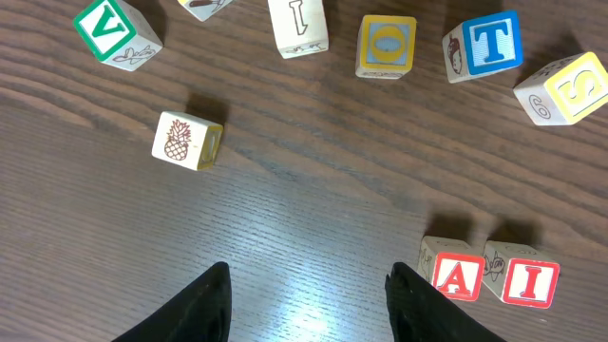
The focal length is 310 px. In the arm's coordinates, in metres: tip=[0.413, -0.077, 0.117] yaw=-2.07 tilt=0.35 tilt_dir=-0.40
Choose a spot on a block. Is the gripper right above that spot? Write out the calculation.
Block: pixel (117, 33)
Going straight down, the gripper lands at: (311, 199)
Offset right in the picture ≈ -0.115 m
Offset up in the picture ≈ 0.105 m
Picture right, in the arm's axes = (cos(yaw), sin(yaw)) = (cos(-2.07), sin(-2.07)) = (-0.479, -0.878)
Picture up, in the arm's axes = (-sin(yaw), cos(yaw)) = (0.878, -0.479)
Move = offset right × picture right + offset up × picture up = -0.115 × (-0.479, -0.878) + 0.105 × (0.878, -0.479) = (0.147, 0.051) m
New position = tip + move = (0.413, -0.077) + (0.147, 0.051) = (0.560, -0.026) m
Length of the move = √(0.147² + 0.051²) = 0.156 m
Lined up (within 0.02 m)? 0.156 ≥ 0.02, so no
